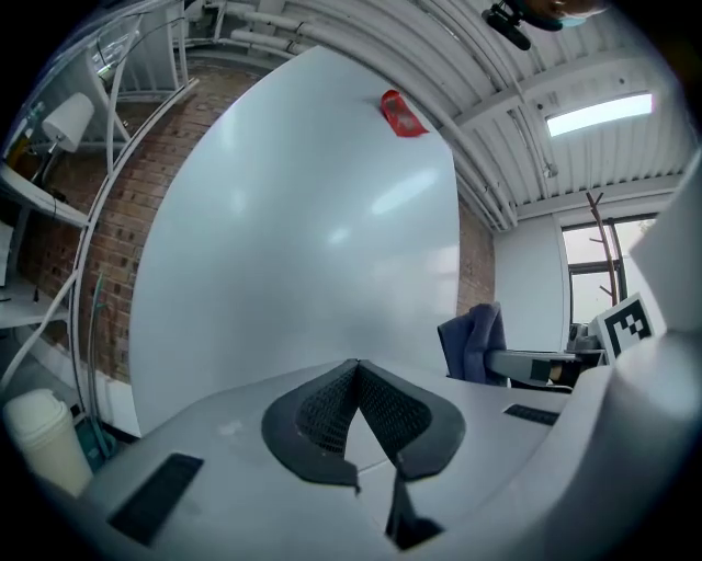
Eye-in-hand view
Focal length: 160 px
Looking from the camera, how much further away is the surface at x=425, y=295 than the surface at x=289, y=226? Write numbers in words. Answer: Five inches
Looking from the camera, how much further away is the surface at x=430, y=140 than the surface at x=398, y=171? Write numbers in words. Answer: Three inches
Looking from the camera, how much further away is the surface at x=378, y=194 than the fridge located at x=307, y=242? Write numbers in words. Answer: Two inches
